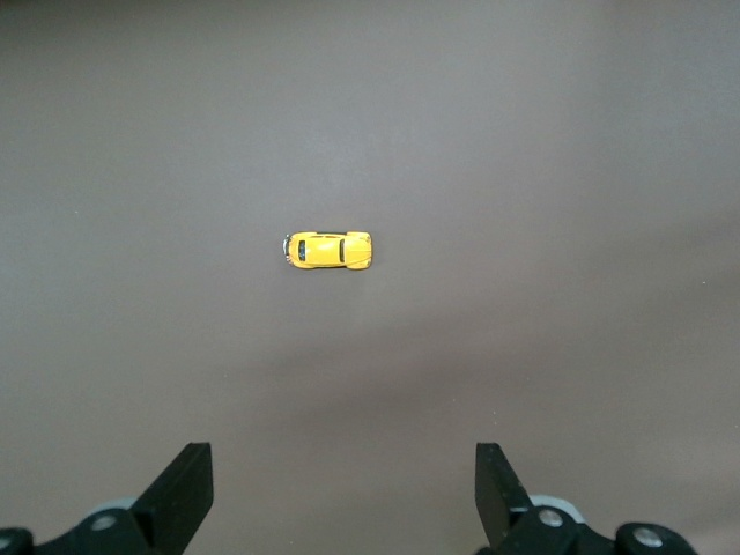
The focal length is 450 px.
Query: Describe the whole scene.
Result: A yellow toy car sits alone on a plain grey surface, seen from above. Two black gripper fingers reach in from the bottom corners of the view.
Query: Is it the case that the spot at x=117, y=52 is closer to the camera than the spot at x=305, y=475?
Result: Yes
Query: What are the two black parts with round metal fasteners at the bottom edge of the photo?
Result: They are the fingers of the gripper.
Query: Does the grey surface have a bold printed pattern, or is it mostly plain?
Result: It is mostly plain, with soft darker shading and a few tiny pale specks.
